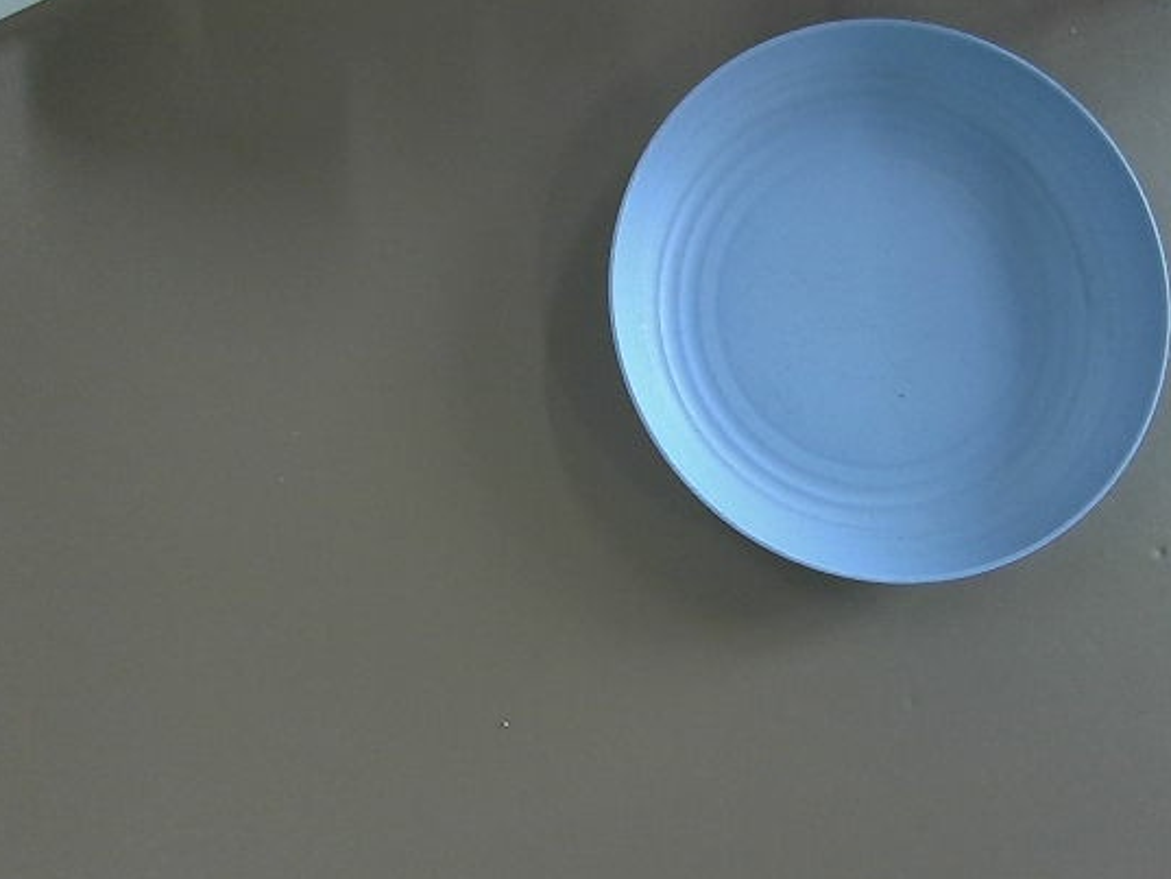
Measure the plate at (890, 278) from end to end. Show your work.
True size ≈ 22.4 cm
Edge pixels: (890, 20), (890, 581)
Size in pixels = 581 - 20 = 561 px
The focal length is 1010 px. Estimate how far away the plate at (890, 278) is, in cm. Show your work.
Distance from the camera = focal length * true size / size in pixels = 1010 * 22.4 / 561 = 40.3 cm
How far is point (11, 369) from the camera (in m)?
0.382
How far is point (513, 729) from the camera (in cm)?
38.8
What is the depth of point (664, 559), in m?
0.401
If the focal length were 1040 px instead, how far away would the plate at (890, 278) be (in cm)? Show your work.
Distance from the camera = focal length * true size / size in pixels = 1040 * 22.4 / 561 = 41.5 cm
